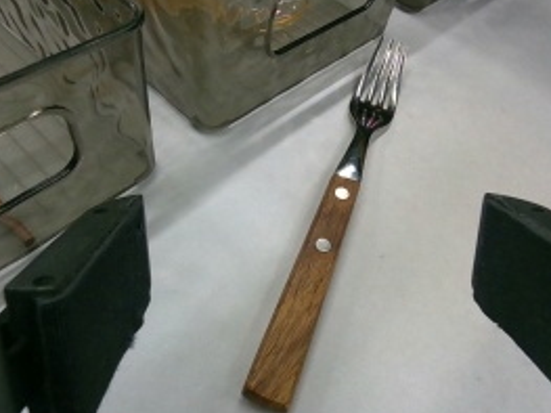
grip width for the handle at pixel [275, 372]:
0.6 inches
